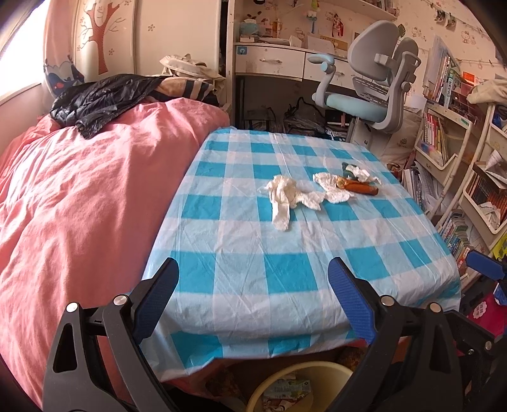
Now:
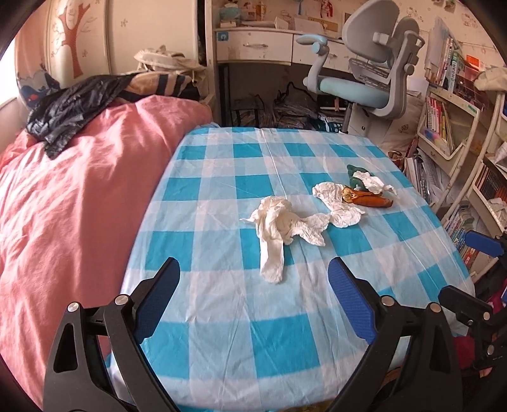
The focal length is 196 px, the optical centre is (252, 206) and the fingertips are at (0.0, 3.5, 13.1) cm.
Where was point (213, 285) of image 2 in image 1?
[236, 229]
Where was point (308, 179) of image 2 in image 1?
[310, 171]
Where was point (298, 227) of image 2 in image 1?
[300, 196]
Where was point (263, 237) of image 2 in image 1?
[275, 200]
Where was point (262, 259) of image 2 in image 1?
[274, 213]
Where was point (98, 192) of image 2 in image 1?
[141, 163]
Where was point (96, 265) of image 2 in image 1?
[138, 213]
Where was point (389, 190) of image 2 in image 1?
[375, 180]
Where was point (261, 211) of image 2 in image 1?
[274, 183]
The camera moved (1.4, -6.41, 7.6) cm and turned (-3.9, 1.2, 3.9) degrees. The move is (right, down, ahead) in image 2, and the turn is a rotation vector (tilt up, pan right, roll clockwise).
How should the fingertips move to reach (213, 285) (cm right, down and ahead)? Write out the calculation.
Match in image 1: (236, 229)
Lens distortion: too large to triangulate
Estimated depth ≈ 18.0 cm
Right of the camera ≈ -3.9 cm
Down from the camera ≈ 7.9 cm
From the fingertips = (right, down, depth) − fingertips = (-3.9, 7.9, 18.0) − (0.0, 3.5, 13.1) = (-3.9, 4.4, 4.9) cm
If I closed now, would that point be between the fingertips? no
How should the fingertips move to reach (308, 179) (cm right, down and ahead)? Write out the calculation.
Match in image 1: (310, 171)
Lens distortion: too large to triangulate
Estimated depth ≈ 31.2 cm
Right of the camera ≈ 9.2 cm
Down from the camera ≈ -4.3 cm
From the fingertips = (right, down, depth) − fingertips = (9.2, -4.3, 31.2) − (0.0, 3.5, 13.1) = (9.2, -7.8, 18.1) cm
If I closed now, would that point be between the fingertips? no
